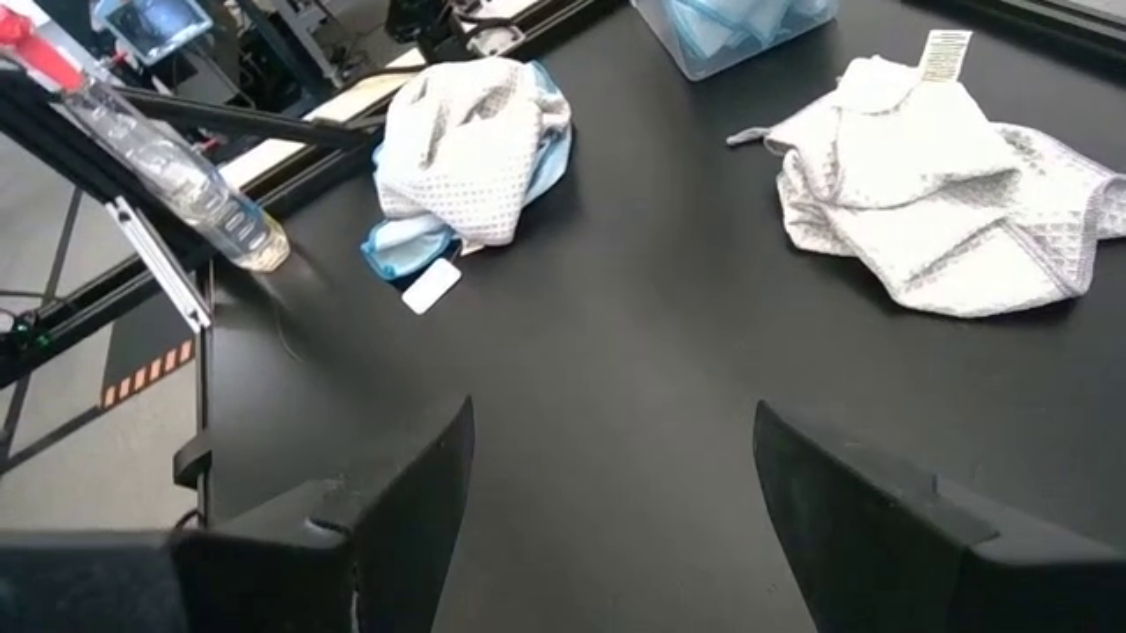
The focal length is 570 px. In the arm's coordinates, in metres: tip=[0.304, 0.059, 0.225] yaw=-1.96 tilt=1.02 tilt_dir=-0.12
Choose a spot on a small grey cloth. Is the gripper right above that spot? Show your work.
Small grey cloth: pixel (952, 196)
Where the gripper would land: (765, 600)
Gap right in the picture ≈ 0.150 m
Gap up in the picture ≈ 0.204 m
Picture right, in the arm's axes = (cos(yaw), sin(yaw)) = (cos(-1.96), sin(-1.96)) = (-0.379, -0.925)
Picture up, in the arm's axes = (-sin(yaw), cos(yaw)) = (0.925, -0.379)
Move = gap right · picture right + gap up · picture up = 0.150 · (-0.379, -0.925) + 0.204 · (0.925, -0.379) = (0.132, -0.216) m
New position = tip + move = (0.304, 0.059) + (0.132, -0.216) = (0.436, -0.157) m
Length of the move = √(0.132² + (-0.216)²) = 0.253 m
Lined up (within 0.02 m)? 0.253 ≥ 0.02, so no
